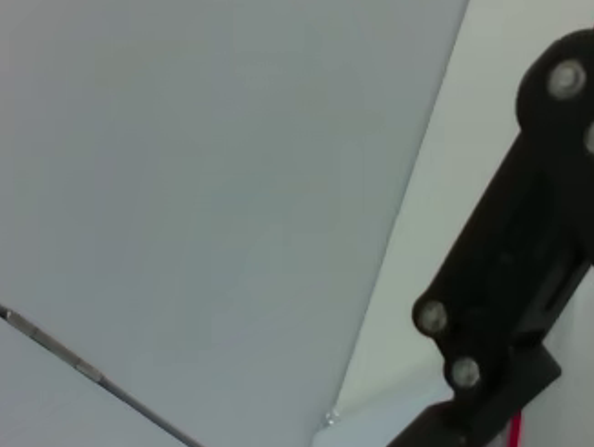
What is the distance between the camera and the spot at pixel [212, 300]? 443 mm or so.
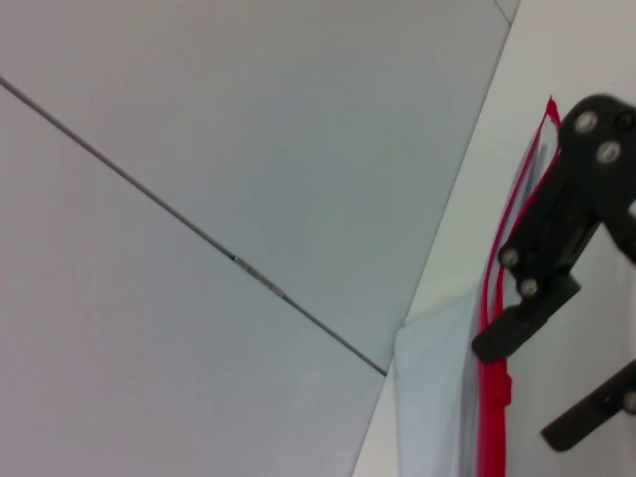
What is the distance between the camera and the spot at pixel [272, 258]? 406 mm or so.
